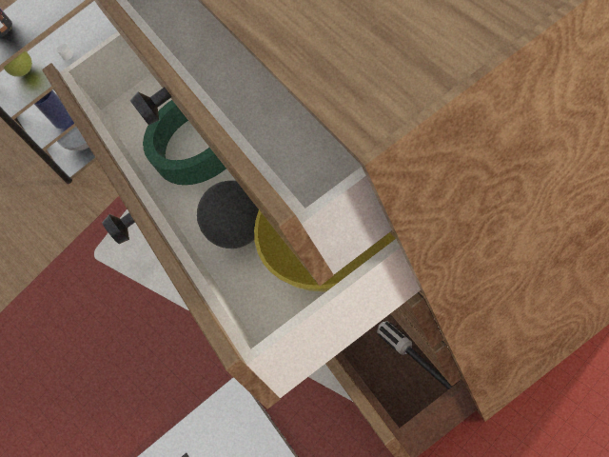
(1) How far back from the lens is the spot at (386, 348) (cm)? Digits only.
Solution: 85.2
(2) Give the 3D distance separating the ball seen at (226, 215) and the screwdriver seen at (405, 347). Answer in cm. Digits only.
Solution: 29.8
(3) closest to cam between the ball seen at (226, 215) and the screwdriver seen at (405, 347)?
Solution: ball
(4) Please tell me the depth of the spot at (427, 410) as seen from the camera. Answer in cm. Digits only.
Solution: 73.6
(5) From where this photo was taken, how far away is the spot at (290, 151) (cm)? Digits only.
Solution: 58.9
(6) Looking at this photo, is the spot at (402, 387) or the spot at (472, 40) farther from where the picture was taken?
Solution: spot at (402, 387)
